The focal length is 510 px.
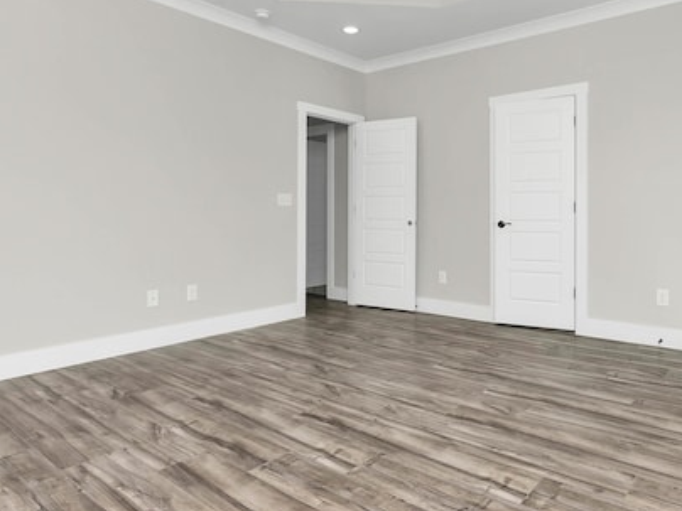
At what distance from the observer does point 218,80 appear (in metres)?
4.43

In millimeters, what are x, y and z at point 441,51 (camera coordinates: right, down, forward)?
(1035, -2094, 5050)

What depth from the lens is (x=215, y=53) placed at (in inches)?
173

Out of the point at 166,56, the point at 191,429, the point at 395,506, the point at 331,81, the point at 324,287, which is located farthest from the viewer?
the point at 324,287

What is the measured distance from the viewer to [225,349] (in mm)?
4074

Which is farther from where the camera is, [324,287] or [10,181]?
[324,287]

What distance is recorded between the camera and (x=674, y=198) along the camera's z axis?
12.1ft

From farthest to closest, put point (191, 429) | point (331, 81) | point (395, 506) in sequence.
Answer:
point (331, 81) > point (191, 429) > point (395, 506)

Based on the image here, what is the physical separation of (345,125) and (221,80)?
6.30ft

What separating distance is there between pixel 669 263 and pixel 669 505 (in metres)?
2.53

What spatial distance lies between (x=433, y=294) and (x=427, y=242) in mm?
546

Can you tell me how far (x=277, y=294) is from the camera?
501 cm

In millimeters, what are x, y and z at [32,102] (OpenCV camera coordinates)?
(-1982, -1008, 3483)

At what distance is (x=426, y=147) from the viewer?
528cm

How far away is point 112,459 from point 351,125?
4244 millimetres

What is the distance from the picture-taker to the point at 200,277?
14.5 ft

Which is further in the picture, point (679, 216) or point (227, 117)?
point (227, 117)

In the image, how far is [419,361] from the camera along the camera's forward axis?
11.9ft

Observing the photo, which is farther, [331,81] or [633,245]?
[331,81]

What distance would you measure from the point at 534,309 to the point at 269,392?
2.61m

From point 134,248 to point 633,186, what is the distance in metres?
3.93

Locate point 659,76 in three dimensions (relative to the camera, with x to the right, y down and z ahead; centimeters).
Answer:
(248, -139, 370)

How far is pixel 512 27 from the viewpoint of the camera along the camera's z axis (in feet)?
14.7
